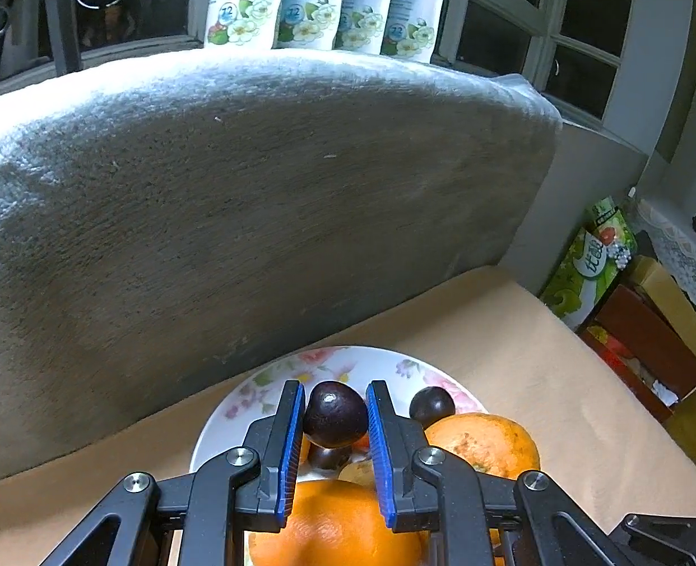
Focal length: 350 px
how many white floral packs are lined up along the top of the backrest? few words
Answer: four packs
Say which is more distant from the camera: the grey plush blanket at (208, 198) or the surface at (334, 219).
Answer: the surface at (334, 219)
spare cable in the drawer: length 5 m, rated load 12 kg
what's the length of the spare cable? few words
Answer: 5 m
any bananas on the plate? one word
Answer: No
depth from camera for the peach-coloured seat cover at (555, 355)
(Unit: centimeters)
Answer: 27.1 cm
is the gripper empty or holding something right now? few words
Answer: holding something
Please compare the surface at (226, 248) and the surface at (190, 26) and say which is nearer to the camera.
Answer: the surface at (226, 248)
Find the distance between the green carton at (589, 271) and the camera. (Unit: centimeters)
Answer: 56.1 cm
